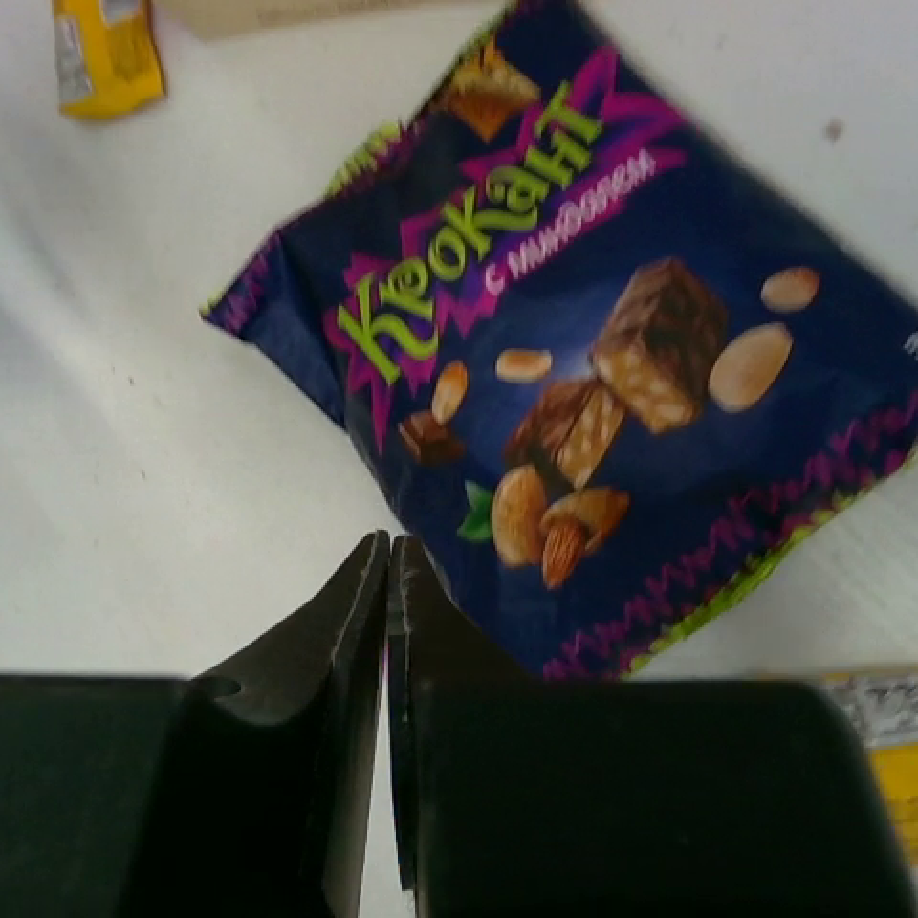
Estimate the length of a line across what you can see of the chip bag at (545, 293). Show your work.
Actual size: about 20.1 cm
Endpoints: (397, 140), (788, 546)
Size in pixels = sqrt((788 - 397)^2 + (546 - 140)^2) = 564 px
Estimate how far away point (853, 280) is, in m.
0.22
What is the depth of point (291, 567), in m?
0.33
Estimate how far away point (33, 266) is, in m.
0.42
